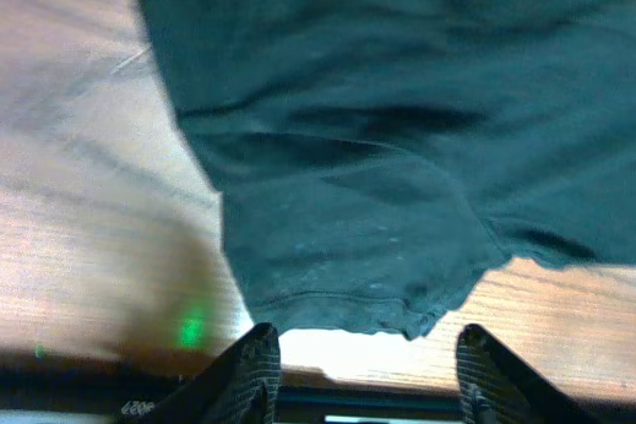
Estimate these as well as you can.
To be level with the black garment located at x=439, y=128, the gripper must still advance 11 centimeters.
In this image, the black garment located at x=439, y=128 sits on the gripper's right.
